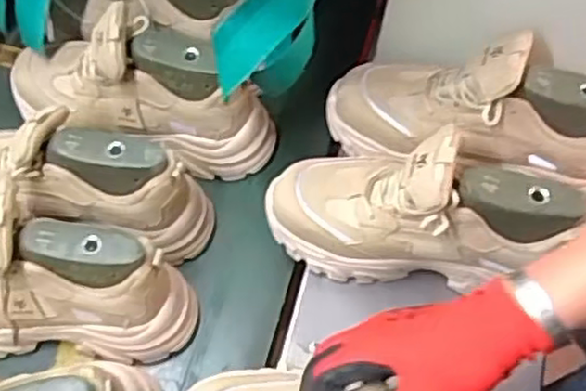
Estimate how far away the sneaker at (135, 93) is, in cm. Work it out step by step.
Opposite edges: (17, 56), (276, 143)
True size across the view ≈ 28.8 cm
Apparent size = sqrt((276 - 17)^2 + (143 - 56)^2) = 273 px
Focal length ≈ 700 px
Distance from the camera = focal length * true size / apparent size = 700 * 28.8 / 273 = 73.8 cm
